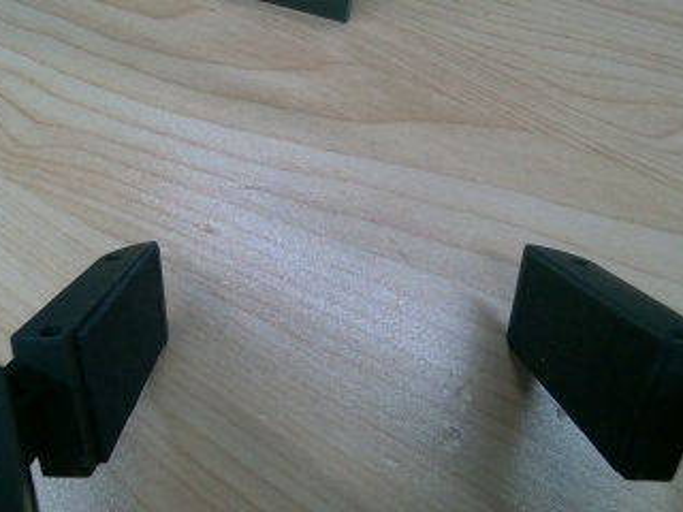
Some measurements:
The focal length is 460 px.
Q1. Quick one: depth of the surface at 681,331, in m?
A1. ~0.066 metres.

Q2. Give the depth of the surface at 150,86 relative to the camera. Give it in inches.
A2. ~5.2 inches.

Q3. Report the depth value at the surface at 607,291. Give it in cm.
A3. ~7.5 centimetres.

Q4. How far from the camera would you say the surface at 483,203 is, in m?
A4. ~0.123 metres.

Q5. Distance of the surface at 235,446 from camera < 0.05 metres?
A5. No.

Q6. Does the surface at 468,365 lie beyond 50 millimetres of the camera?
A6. Yes.

